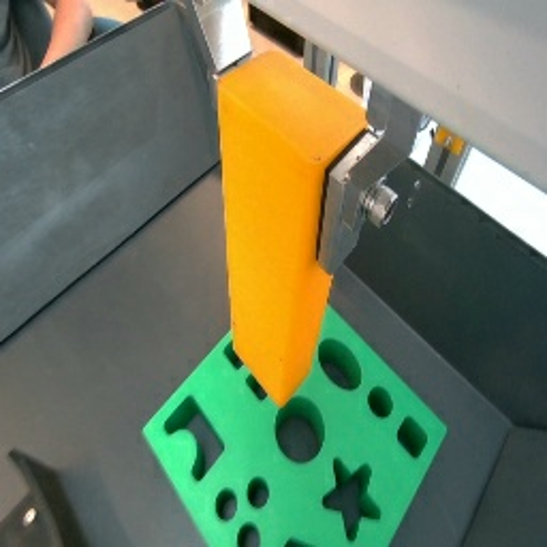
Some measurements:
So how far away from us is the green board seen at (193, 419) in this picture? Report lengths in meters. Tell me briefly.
Along the camera's viewing axis, the green board seen at (193, 419) is 0.397m out.
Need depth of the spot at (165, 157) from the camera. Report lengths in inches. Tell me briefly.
The z-distance from the camera to the spot at (165, 157) is 21.9in.
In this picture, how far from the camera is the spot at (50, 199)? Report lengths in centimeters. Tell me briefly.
Relative to the camera, the spot at (50, 199) sits at a depth of 47.5cm.
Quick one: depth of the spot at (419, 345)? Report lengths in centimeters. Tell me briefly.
The spot at (419, 345) is at a depth of 44.3cm.
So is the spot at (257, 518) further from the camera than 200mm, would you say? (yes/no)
Yes.
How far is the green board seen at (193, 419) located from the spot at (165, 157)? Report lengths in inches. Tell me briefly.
The Euclidean distance from the green board seen at (193, 419) to the spot at (165, 157) measures 13.0in.
